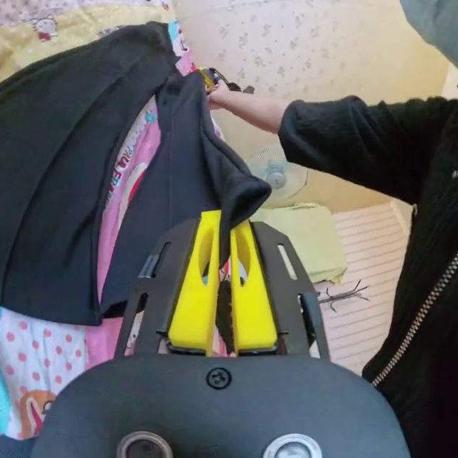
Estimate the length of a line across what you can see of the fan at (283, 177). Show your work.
Real span ≈ 41.3 cm
Endpoints: (263, 148), (295, 194)
Apparent span = √((295 − 263)² + (194 − 148)²) = 56 px
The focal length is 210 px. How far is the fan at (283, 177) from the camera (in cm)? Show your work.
Depth = focal length × real span ÷ apparent span = 210 × 41.3 ÷ 56 = 154.9 cm
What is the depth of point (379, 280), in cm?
220.6
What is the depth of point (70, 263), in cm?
22.6
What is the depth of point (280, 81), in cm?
131.9
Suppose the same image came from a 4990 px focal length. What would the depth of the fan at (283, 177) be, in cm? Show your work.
Depth = focal length × real span ÷ apparent span = 4990 × 41.3 ÷ 56 = 3680.1 cm
